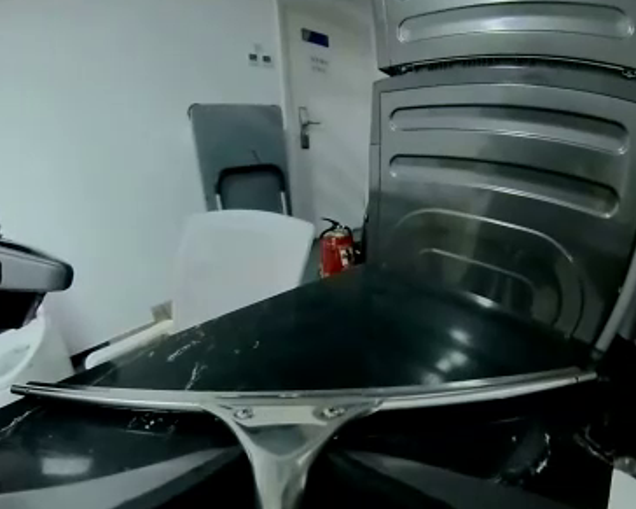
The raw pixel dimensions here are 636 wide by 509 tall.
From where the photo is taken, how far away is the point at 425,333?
0.201 meters

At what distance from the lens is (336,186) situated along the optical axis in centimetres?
274.0

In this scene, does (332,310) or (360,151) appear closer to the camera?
(332,310)

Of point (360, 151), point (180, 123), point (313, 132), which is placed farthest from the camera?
point (360, 151)

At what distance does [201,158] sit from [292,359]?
1698mm

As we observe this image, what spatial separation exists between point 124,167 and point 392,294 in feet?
6.039

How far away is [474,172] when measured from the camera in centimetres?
48.6

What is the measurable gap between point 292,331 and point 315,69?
8.868ft

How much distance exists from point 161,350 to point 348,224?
2.880 metres

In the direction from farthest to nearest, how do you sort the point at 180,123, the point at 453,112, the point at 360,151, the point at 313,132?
the point at 360,151 → the point at 313,132 → the point at 180,123 → the point at 453,112

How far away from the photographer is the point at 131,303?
62.39 inches

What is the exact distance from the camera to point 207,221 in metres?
0.708

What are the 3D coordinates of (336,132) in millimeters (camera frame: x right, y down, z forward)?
(193, -1198, 2585)

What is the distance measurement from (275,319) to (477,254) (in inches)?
18.56

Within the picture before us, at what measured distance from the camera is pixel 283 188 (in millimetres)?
2034

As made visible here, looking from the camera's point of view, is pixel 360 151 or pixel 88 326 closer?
pixel 88 326

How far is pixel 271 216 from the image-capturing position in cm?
57.5

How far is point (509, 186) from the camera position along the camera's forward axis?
445 millimetres

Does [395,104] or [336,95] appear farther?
[336,95]

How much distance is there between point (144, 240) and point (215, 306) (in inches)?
52.07

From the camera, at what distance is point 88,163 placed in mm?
1270

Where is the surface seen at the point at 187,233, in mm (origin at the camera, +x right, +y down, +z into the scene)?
(-387, -75, 745)

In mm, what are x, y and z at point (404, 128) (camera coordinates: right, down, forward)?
(187, -273, 562)
